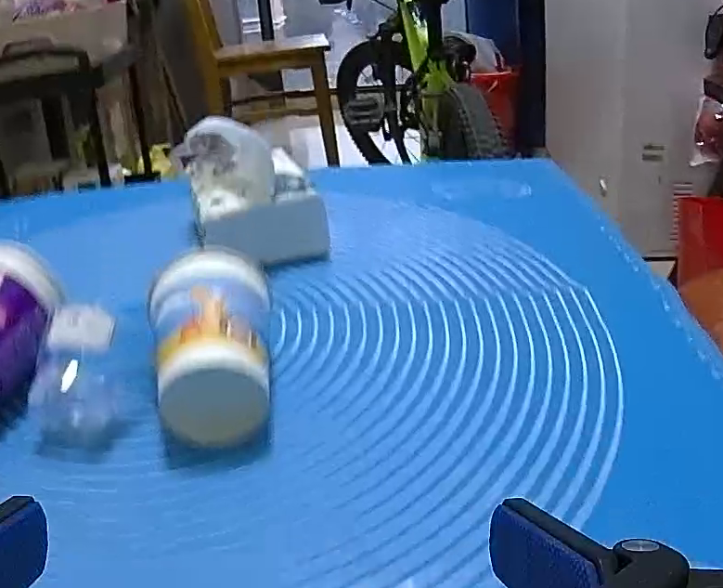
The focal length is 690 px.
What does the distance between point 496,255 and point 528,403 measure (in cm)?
17.8

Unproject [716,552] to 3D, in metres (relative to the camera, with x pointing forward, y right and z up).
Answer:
(0.235, 0.143, -0.097)

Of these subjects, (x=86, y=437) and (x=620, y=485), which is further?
(x=86, y=437)

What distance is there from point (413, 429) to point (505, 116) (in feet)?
6.083

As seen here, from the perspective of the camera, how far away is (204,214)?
0.461m

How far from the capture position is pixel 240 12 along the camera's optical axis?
2.889 metres

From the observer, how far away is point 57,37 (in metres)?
0.825

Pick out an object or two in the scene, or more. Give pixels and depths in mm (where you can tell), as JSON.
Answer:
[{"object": "clear plastic cup", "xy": [82, 394]}, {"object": "orange-and-blue cup", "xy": [213, 357], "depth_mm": 292}]

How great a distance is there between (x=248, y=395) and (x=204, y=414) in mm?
22

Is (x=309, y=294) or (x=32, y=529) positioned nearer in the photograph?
(x=32, y=529)

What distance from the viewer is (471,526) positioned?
260mm

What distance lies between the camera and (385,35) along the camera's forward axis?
1500 millimetres

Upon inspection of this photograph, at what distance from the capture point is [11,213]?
662 millimetres

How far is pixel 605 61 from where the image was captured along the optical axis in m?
1.405

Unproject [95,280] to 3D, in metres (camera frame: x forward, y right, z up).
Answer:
(0.492, -0.197, 0.012)

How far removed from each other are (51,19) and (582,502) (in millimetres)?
871

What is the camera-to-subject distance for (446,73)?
44.46 inches

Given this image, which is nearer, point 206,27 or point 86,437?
point 86,437
